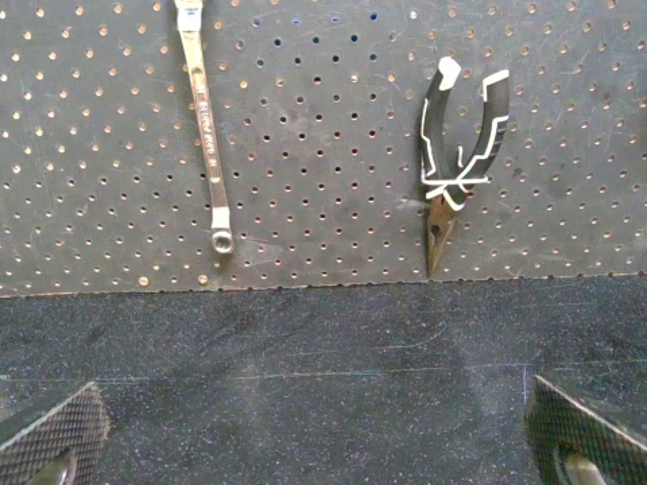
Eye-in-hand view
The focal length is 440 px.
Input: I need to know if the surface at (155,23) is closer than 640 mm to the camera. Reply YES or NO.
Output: YES
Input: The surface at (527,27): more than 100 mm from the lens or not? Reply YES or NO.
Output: YES
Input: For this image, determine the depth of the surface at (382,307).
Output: The surface at (382,307) is at a depth of 353 mm.
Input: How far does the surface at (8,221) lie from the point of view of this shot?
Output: Along the camera's viewing axis, the surface at (8,221) is 342 mm out.
